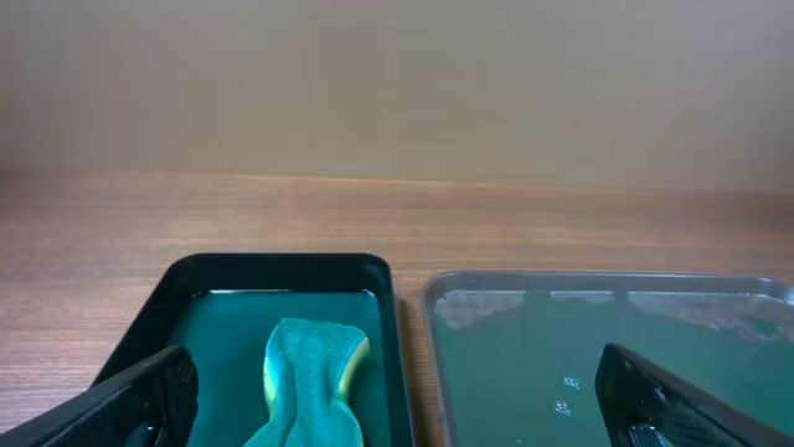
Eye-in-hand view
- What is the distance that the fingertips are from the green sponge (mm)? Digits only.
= 196
